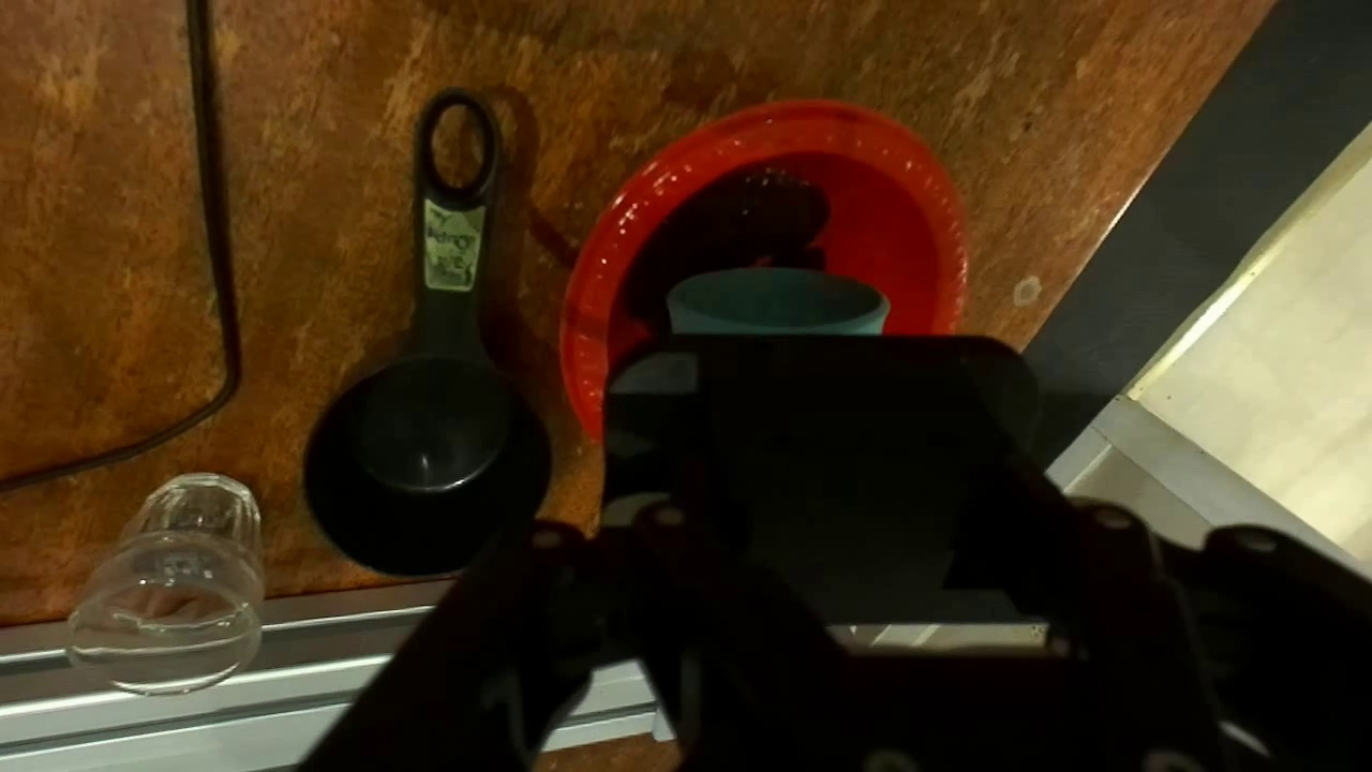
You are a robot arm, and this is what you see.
Suppose a camera move to centre the handle is too large. Which side of centre will the handle end up on, left or right?
Right
Which vertical rule-of-thirds line is the handle farther from: left or right?
Right
